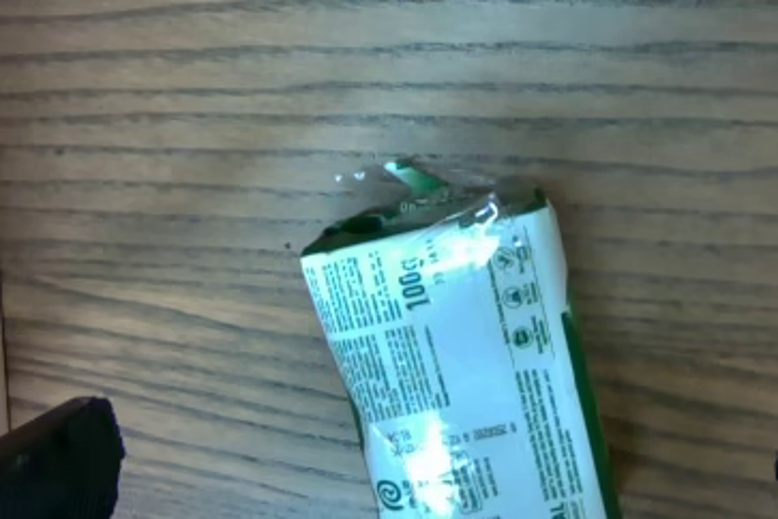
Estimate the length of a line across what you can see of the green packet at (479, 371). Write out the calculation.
Real size ≈ 5.2 cm
Opposite edges: (352, 400), (582, 349)
Apparent size = √((582 - 352)² + (400 - 349)²) = 236 px
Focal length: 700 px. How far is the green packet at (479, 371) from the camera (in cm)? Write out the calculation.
Depth = focal length × real size / apparent size = 700 × 5.2 / 236 = 15.4 cm
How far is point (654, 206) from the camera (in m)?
0.17
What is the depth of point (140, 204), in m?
0.18
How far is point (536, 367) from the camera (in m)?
0.15
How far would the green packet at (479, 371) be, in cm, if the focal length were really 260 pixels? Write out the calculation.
Depth = focal length × real size / apparent size = 260 × 5.2 / 236 = 5.7 cm
